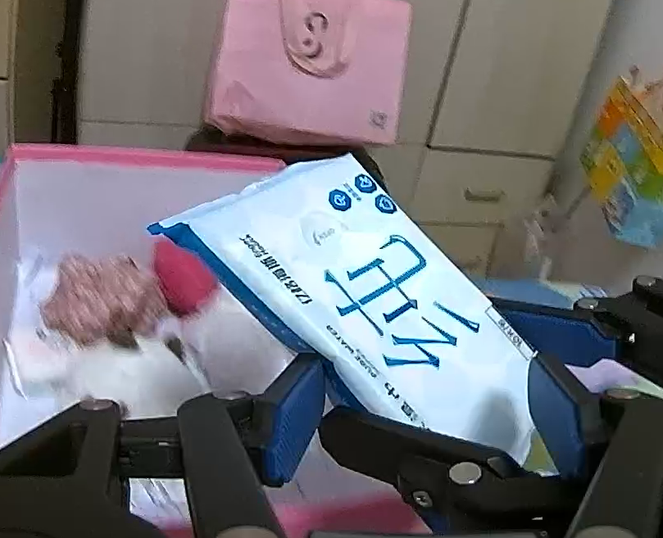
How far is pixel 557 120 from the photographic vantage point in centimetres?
128.2

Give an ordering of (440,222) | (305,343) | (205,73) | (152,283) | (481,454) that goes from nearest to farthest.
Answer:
1. (481,454)
2. (305,343)
3. (152,283)
4. (205,73)
5. (440,222)

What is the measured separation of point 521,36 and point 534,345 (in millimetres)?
1114

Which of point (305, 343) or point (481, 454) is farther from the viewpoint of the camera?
point (305, 343)

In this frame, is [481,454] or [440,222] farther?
[440,222]

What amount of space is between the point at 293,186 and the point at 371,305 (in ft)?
0.149

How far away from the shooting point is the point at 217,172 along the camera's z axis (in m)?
0.427

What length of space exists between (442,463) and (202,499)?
72 millimetres

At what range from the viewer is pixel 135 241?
440mm

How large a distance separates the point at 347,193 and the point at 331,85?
2.704 ft

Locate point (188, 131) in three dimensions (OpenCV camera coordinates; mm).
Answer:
(-271, -250, 1100)

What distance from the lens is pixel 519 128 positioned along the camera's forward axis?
1274 mm

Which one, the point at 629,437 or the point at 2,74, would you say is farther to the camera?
the point at 2,74

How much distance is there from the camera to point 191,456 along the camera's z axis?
87 millimetres

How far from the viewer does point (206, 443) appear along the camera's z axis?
9.2 cm

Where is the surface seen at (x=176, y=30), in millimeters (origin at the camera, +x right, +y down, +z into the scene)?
(-279, -405, 985)

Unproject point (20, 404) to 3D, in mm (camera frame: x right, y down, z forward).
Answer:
(-193, 85, 336)

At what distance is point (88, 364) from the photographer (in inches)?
11.71

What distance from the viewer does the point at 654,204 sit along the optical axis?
3.017 ft

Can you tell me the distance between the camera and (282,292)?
0.545ft

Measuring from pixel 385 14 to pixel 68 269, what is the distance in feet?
2.534

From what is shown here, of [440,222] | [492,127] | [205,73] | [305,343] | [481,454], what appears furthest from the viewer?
[440,222]

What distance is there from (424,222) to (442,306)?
1192 millimetres
